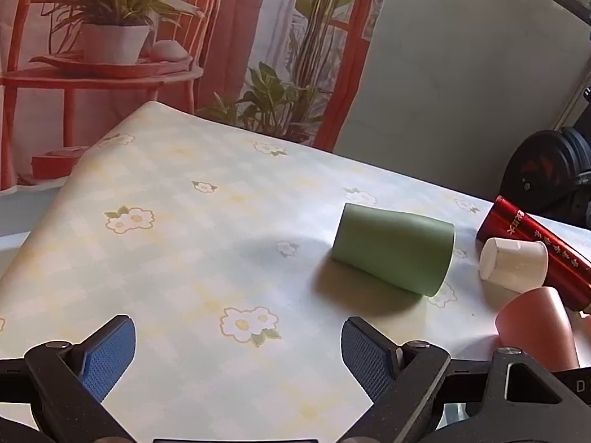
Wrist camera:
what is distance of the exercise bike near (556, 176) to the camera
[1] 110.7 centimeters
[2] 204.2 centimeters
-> [1] 110.7 centimeters
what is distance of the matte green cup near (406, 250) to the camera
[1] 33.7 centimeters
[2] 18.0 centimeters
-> [1] 33.7 centimeters
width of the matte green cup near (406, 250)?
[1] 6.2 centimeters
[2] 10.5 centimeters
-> [1] 6.2 centimeters
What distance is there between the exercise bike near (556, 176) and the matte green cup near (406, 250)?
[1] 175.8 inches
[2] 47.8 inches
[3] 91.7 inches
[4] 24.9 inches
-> [2] 47.8 inches
